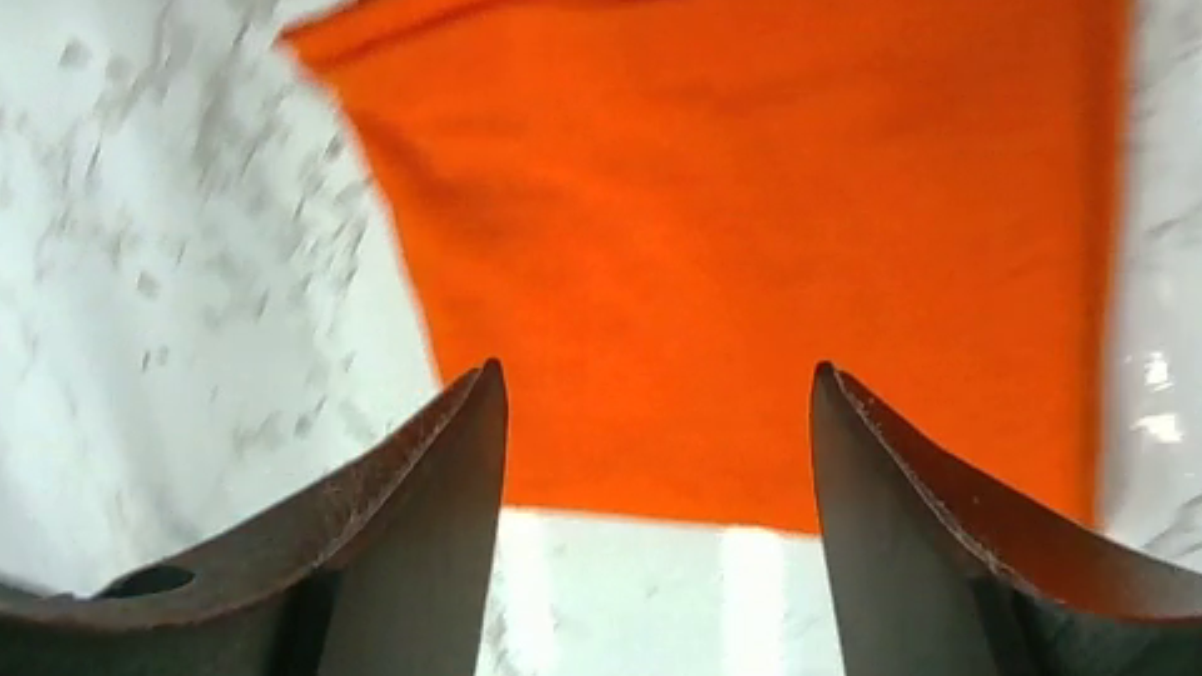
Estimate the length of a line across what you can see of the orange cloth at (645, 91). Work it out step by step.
Real size ≈ 20.5 cm
Edges: (336, 91), (1118, 91)
Size in pixels = 1118 - 336 = 782 px
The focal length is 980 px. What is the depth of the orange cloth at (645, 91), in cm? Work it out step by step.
Depth = focal length × real size / size in pixels = 980 × 20.5 / 782 = 25.7 cm
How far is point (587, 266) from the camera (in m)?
0.283
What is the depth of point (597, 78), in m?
0.254
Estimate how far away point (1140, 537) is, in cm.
26.8
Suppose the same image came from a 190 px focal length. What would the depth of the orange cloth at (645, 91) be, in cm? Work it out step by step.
Depth = focal length × real size / size in pixels = 190 × 20.5 / 782 = 5.0 cm
